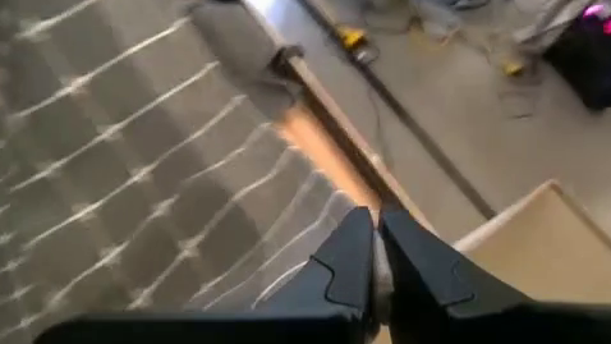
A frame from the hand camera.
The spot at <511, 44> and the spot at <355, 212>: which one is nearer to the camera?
the spot at <355, 212>
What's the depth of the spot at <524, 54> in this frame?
2.34m
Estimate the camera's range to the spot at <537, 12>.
2.55m
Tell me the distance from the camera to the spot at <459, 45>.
2.22m
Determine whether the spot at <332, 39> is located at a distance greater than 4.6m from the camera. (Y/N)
N
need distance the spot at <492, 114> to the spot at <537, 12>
1.10m
